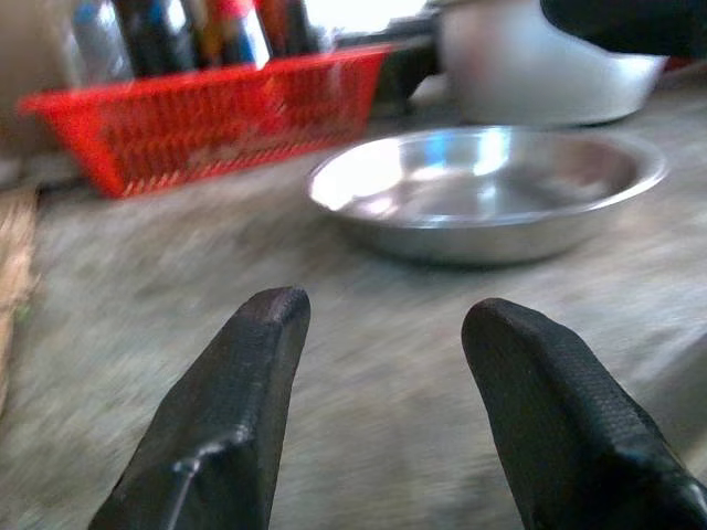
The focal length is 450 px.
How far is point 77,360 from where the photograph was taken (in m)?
0.169

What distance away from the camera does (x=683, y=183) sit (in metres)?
0.257

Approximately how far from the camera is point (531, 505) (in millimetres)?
73

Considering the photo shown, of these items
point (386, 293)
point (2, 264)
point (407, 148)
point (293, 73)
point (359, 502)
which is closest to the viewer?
point (359, 502)

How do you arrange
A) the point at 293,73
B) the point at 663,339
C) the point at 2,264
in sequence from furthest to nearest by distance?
the point at 293,73 → the point at 2,264 → the point at 663,339

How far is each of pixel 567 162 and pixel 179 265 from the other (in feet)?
0.742

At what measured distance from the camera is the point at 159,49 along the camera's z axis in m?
0.377

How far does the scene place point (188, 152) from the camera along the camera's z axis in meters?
0.378

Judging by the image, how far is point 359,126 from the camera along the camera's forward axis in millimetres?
461

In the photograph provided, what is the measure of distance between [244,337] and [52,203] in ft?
1.291

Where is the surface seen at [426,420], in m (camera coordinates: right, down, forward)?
(0.019, 0.044, 0.124)

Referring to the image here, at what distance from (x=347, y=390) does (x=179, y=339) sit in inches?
2.97

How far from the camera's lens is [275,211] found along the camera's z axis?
0.981ft

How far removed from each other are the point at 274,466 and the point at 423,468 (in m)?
0.046

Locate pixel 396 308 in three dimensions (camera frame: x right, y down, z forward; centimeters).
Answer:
(1.5, 1.8, 17.7)

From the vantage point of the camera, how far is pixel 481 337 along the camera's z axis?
0.332ft

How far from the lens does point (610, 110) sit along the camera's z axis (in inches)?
15.64

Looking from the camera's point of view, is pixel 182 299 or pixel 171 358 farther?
pixel 182 299

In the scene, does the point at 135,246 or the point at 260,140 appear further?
the point at 260,140

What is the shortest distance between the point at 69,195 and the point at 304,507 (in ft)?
1.300

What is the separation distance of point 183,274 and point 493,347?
17.8cm

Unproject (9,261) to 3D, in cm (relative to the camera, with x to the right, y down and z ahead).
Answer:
(-18.9, -0.1, 24.3)

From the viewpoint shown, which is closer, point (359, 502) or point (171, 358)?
point (359, 502)
